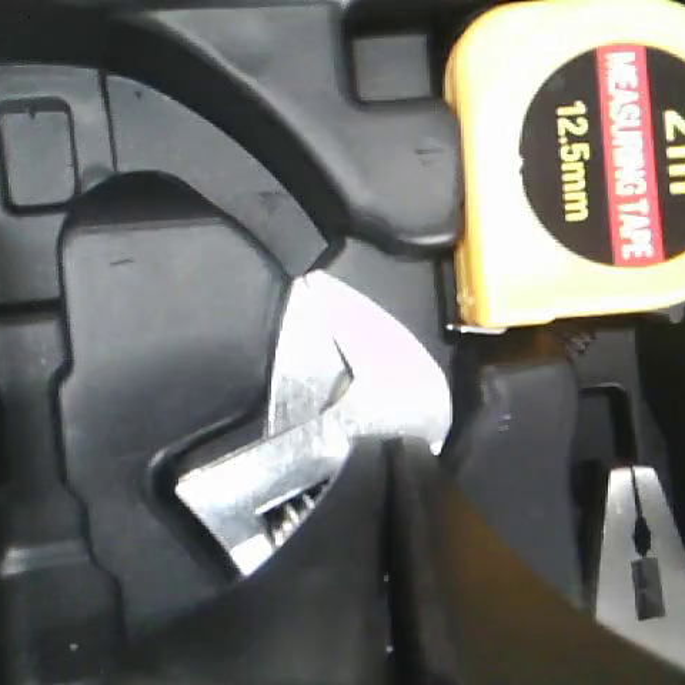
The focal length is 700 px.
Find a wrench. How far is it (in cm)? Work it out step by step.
Position in the image: (396, 396)
Edge pixels: (192, 511), (408, 333)
Size in the image = √((408 − 192)² + (511 − 333)²) = 280 px
Actual size ≈ 4.7 cm
Distance from the camera = focal length × actual size ÷ size in the image = 700 × 4.7 ÷ 280 = 11.8 cm
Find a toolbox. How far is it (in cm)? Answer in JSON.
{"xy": [136, 167], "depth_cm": 12.6}
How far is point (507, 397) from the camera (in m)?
0.125
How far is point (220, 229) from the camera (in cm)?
12.2
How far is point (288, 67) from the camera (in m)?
0.119
